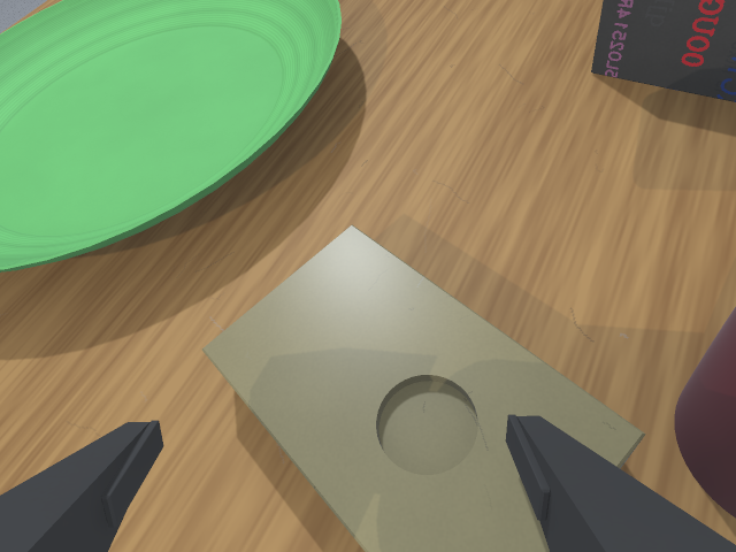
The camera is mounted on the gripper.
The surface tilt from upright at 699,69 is 0 degrees.
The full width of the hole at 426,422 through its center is 0.022m.
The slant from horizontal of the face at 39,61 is 28 degrees.
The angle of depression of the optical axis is 52 degrees.
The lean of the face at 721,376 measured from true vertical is 1 degree.
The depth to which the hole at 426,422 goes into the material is 0.003m.
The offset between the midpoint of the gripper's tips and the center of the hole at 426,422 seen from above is 0.017m.
